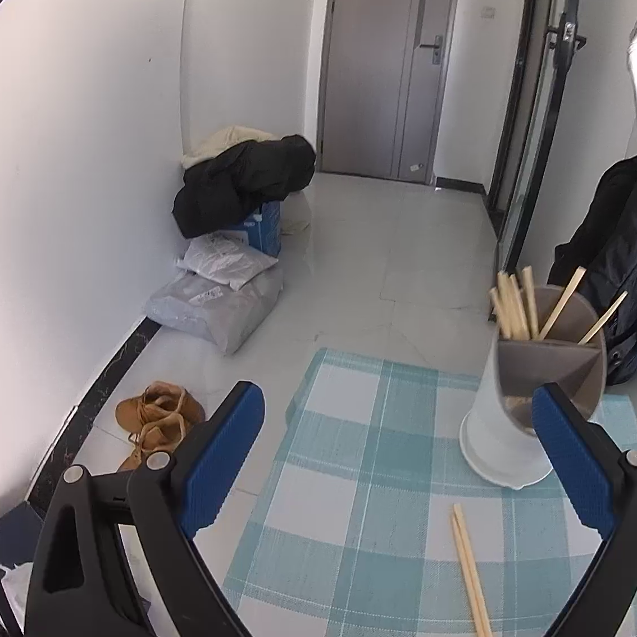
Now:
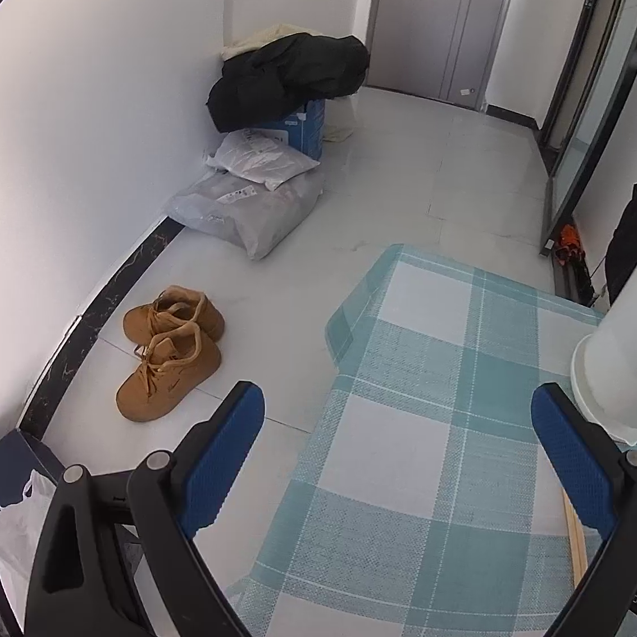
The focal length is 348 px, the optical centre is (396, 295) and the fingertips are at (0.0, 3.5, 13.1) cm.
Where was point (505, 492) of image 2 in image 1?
[402, 528]
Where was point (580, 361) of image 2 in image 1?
[465, 428]
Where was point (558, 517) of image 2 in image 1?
[448, 546]
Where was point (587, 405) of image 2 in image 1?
[472, 461]
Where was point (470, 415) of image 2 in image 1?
[373, 475]
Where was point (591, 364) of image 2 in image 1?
[470, 431]
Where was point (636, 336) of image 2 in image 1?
[488, 410]
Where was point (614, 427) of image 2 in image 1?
[497, 475]
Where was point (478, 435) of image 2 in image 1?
[379, 488]
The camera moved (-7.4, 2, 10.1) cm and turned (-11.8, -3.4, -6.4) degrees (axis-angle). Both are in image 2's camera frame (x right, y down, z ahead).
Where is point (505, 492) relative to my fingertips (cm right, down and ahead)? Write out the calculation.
In image 1: (402, 528)
Lens distortion: too large to triangulate
Estimated depth ≈ 20.2 cm
Right of the camera ≈ 7.5 cm
Down from the camera ≈ 13.5 cm
Offset = (right, down, depth) - fingertips = (7.5, 13.5, 20.2) - (0.0, 3.5, 13.1) = (7.5, 10.0, 7.1) cm
Between the fingers? no
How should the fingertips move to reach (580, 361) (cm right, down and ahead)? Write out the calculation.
In image 1: (465, 428)
Lens distortion: too large to triangulate
Estimated depth ≈ 26.3 cm
Right of the camera ≈ 15.8 cm
Down from the camera ≈ 5.7 cm
Offset = (right, down, depth) - fingertips = (15.8, 5.7, 26.3) - (0.0, 3.5, 13.1) = (15.8, 2.2, 13.2) cm
Between the fingers? no
